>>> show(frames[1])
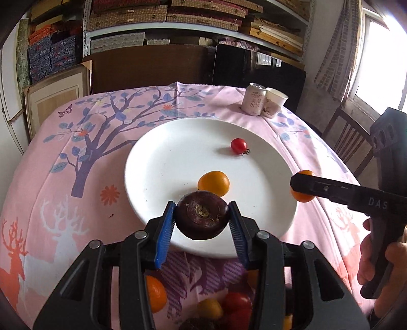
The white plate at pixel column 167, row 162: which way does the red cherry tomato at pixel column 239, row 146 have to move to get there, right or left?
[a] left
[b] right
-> a
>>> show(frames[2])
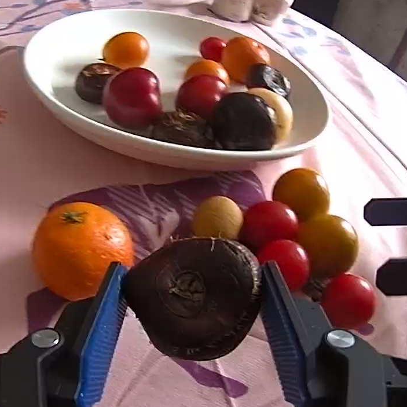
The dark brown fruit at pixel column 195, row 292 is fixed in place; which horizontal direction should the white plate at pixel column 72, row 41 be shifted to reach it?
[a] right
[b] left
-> a
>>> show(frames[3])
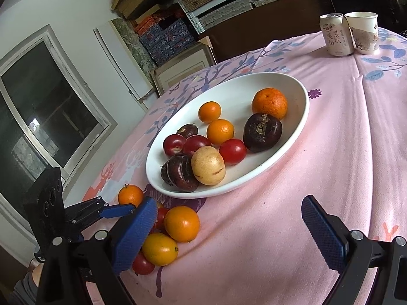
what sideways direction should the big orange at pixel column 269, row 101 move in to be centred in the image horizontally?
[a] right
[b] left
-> b
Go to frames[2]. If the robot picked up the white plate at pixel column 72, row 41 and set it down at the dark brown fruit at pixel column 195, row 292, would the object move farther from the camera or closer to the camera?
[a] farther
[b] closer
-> b
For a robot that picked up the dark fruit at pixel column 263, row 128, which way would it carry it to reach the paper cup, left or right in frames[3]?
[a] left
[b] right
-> b
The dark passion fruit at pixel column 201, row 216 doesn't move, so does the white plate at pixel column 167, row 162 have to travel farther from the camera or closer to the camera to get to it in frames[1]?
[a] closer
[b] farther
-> a
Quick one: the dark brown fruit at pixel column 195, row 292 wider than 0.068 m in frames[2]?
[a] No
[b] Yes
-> a
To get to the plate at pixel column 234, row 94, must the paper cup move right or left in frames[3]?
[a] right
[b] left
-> b
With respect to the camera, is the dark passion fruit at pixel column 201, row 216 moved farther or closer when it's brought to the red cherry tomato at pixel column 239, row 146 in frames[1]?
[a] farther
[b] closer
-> a
